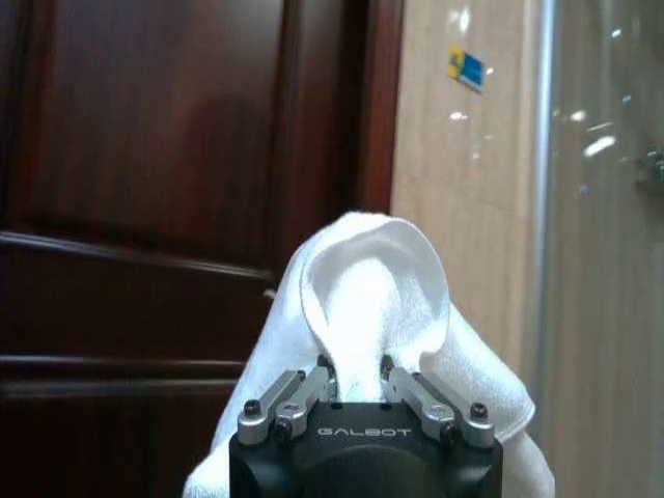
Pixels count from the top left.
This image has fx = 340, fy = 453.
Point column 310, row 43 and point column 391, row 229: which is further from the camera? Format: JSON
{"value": "point column 310, row 43"}
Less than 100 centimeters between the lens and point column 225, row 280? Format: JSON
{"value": true}
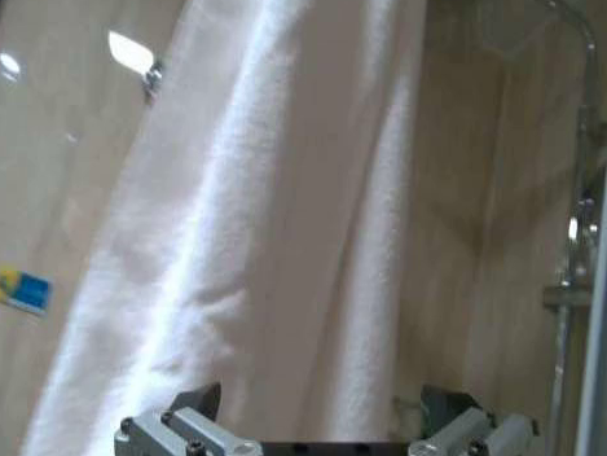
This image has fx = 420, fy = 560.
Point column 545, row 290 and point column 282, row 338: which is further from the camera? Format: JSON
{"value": "point column 545, row 290"}
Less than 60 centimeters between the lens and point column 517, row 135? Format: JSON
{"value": false}
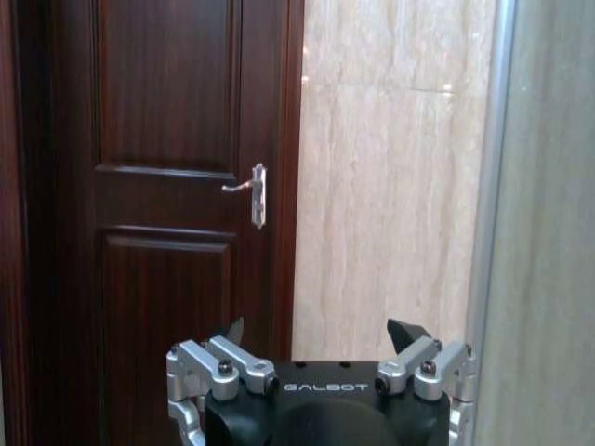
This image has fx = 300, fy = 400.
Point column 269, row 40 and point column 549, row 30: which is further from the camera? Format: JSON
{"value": "point column 269, row 40"}
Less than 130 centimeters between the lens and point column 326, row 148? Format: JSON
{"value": true}
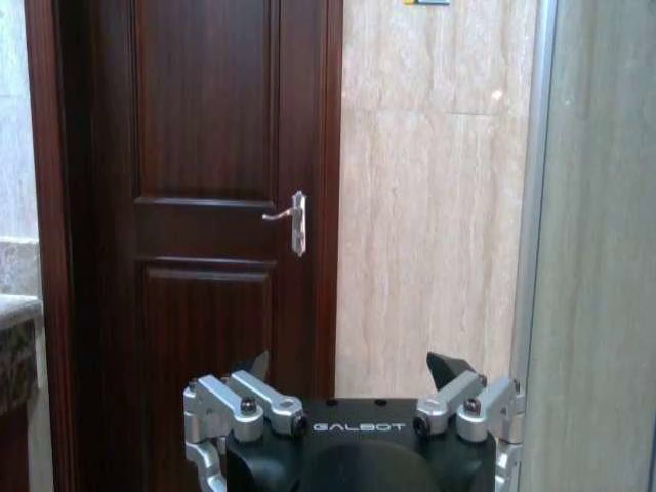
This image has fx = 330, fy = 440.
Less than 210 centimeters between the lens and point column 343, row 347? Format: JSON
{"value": true}
